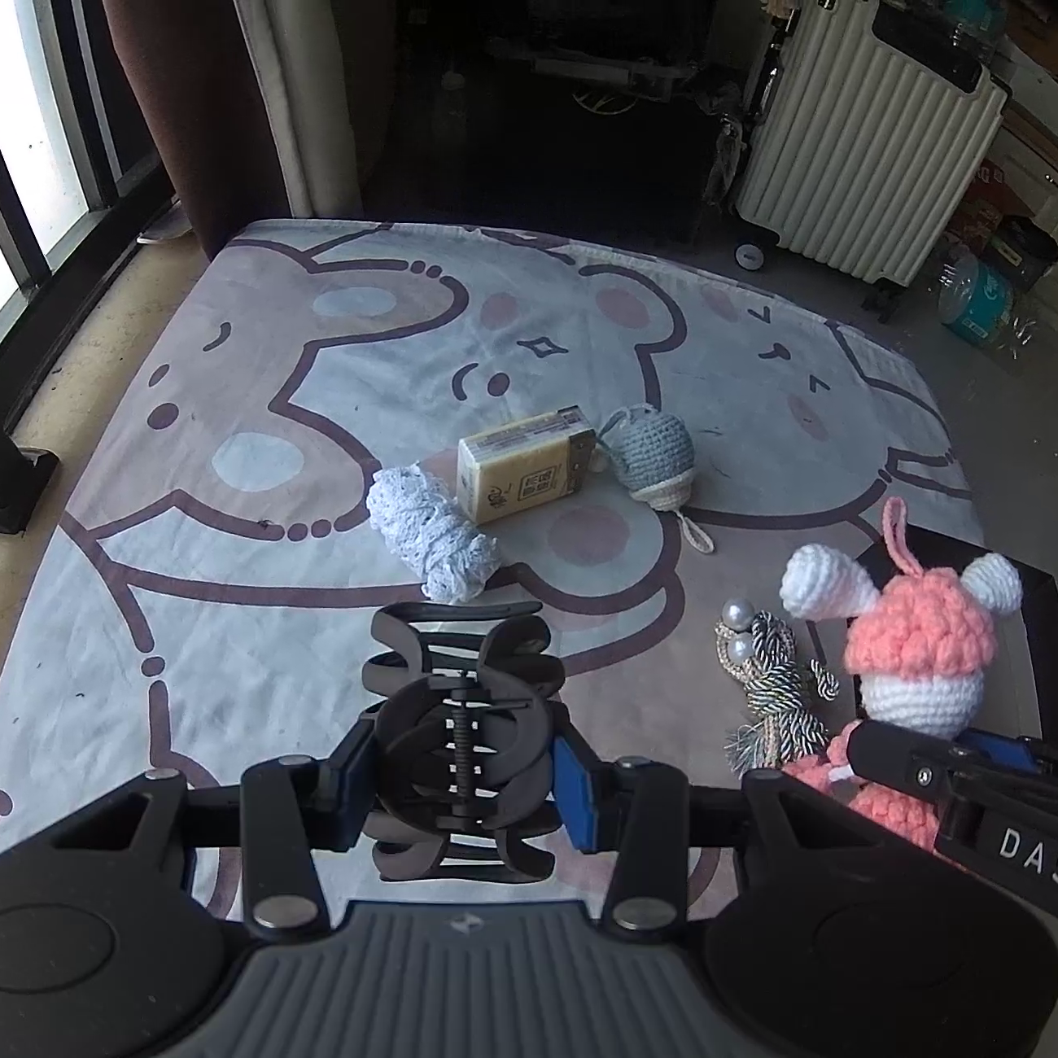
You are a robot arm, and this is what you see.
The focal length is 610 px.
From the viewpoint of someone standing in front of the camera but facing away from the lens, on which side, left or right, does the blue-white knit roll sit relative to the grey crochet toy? Left.
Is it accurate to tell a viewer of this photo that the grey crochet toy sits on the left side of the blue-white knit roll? No.
